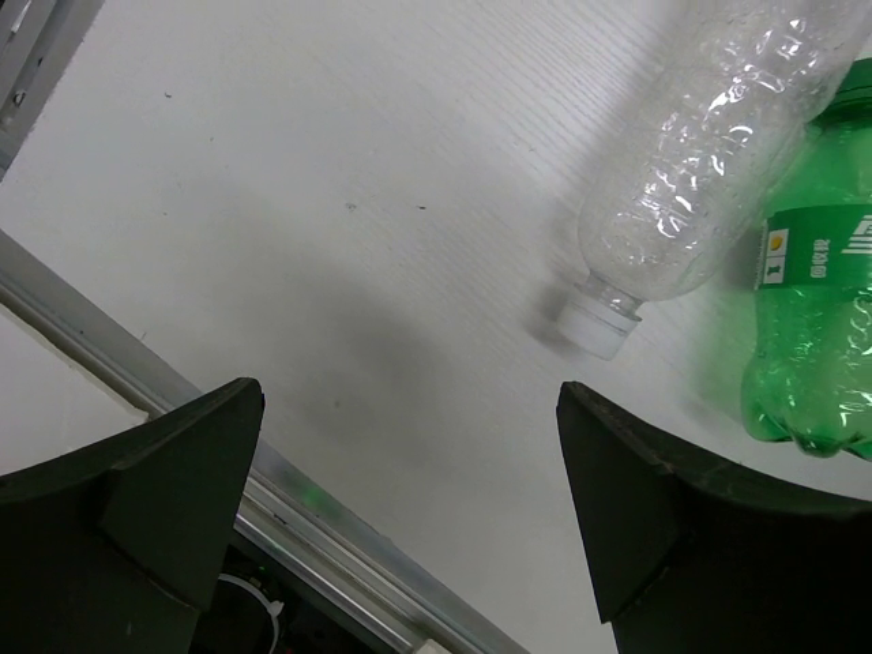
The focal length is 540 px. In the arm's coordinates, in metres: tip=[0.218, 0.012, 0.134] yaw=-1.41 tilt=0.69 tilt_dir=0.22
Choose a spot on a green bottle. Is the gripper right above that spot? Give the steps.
Green bottle: pixel (819, 327)
Going straight down, the gripper lands at: (431, 316)
Error right in the picture: about 0.156 m
Error up in the picture: about 0.006 m (measured parallel to the ground, though from here the point appears below the landing spot)
Picture right, in the arm's axes = (cos(yaw), sin(yaw)) = (cos(-1.41), sin(-1.41)) = (0.160, -0.987)
Picture up, in the arm's axes = (-sin(yaw), cos(yaw)) = (0.987, 0.160)
Move = error right * picture right + error up * picture up = 0.156 * (0.160, -0.987) + 0.006 * (0.987, 0.160) = (0.031, -0.153) m
New position = tip + move = (0.218, 0.012) + (0.031, -0.153) = (0.249, -0.141) m
Length of the move = sqrt(0.031^2 + (-0.153)^2) = 0.156 m
Lined up (within 0.02 m)? 0.156 >= 0.02, so no
